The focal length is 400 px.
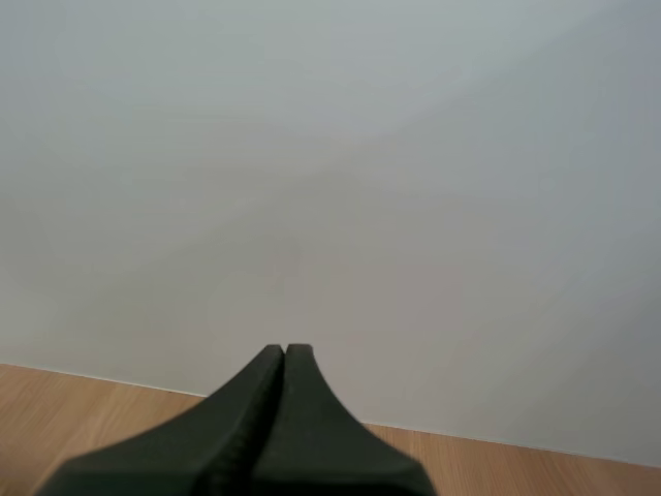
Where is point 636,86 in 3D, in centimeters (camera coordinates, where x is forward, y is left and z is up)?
(29.6, -22.7, 12.4)

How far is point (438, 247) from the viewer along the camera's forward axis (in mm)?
363

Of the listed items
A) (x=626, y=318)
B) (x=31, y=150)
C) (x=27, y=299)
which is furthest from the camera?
(x=27, y=299)

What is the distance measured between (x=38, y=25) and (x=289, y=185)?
22.6cm

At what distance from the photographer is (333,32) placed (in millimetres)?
294

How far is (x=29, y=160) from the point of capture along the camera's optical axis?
0.356 metres

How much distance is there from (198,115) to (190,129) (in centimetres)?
1.5

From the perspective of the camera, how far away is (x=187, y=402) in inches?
17.89

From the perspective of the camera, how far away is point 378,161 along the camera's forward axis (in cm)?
33.3

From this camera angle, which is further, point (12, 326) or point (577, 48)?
point (12, 326)

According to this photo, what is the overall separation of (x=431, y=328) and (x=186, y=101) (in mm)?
304

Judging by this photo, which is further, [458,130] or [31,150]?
[31,150]

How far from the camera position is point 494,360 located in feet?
1.351

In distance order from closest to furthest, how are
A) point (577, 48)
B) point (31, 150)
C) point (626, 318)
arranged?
point (577, 48) → point (31, 150) → point (626, 318)

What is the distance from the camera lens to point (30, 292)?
424mm

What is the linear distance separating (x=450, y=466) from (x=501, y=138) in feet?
1.109

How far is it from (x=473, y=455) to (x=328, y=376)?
0.606 feet

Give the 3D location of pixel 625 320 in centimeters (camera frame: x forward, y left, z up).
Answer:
(38.0, -28.0, -6.6)

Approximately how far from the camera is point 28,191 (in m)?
0.371

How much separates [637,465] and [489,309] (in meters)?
0.285

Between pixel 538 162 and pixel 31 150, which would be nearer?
pixel 538 162

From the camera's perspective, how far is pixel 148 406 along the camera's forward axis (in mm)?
445

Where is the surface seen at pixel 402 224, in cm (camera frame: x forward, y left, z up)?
(35.6, -6.1, 2.4)
